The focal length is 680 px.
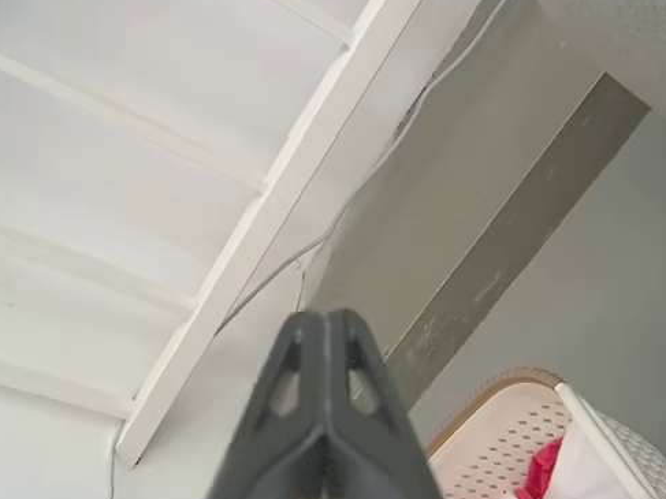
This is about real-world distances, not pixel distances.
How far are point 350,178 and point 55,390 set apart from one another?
0.54 metres

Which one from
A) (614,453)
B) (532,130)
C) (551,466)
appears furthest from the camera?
(532,130)

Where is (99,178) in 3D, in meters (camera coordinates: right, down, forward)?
(-0.345, -0.107, 0.983)

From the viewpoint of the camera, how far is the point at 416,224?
843mm

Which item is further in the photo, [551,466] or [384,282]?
[384,282]

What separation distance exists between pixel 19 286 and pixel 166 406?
26.7 cm

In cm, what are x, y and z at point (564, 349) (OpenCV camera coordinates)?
(22.3, 9.6, 65.0)

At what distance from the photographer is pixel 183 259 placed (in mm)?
1068

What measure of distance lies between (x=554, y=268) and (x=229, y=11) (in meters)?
0.56

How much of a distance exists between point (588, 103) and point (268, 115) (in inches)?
19.56

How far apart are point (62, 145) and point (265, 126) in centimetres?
29.9

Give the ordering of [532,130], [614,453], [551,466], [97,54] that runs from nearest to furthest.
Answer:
1. [614,453]
2. [551,466]
3. [532,130]
4. [97,54]

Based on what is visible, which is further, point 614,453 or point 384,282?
point 384,282

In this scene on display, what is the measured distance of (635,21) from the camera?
0.32 metres

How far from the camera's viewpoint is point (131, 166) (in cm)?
98.7

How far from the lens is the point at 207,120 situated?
1001mm

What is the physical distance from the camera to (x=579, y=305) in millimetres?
656

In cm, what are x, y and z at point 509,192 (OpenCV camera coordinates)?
(18.5, -6.0, 70.7)

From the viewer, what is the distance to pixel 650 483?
0.39 meters

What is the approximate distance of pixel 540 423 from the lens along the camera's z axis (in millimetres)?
535

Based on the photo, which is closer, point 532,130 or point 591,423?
point 591,423

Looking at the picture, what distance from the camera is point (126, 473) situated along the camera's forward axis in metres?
0.94

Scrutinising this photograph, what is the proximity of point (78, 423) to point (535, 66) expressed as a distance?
2.470 ft
